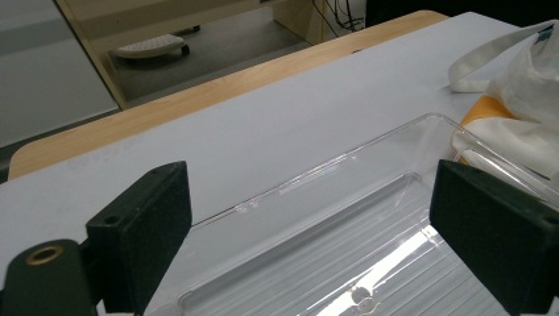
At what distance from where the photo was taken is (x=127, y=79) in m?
1.629

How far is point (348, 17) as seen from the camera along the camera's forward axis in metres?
1.727

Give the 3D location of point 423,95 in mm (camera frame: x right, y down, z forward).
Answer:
(192, -84, 381)

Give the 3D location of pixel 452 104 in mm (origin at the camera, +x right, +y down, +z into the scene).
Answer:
(222, -68, 365)

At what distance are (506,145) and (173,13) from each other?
4.426ft

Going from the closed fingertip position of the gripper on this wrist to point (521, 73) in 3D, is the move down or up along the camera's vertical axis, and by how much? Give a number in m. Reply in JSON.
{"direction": "up", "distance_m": 0.080}

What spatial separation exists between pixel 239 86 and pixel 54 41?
1.041m

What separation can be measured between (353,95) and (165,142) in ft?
0.837

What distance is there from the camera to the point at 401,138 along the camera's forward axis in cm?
24.5

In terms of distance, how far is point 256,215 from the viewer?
0.272 meters

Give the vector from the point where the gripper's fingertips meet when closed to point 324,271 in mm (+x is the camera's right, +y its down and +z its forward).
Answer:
(27, 85, 117)

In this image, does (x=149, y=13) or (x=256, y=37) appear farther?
(x=256, y=37)

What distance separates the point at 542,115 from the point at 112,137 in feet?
1.571

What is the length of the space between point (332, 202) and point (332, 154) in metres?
0.065

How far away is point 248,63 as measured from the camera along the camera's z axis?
5.399 feet

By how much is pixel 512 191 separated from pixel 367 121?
29.0 centimetres

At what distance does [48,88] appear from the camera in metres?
1.152

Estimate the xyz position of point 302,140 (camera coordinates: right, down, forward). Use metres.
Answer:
(0.027, -0.021, 0.339)

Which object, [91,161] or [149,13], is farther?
[149,13]

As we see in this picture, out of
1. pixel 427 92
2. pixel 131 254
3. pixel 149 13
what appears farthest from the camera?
pixel 149 13

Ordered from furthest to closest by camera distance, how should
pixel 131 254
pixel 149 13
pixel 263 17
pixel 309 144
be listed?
pixel 263 17 > pixel 149 13 > pixel 309 144 > pixel 131 254

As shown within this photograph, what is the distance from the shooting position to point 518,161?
24.2 centimetres

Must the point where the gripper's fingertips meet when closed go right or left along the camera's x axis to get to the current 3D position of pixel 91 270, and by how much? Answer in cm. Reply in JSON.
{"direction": "left", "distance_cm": 5.0}

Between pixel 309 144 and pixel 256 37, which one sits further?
pixel 256 37

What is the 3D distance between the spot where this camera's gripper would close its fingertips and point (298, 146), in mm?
220

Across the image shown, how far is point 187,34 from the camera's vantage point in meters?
1.969

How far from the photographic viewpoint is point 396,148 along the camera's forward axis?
254mm
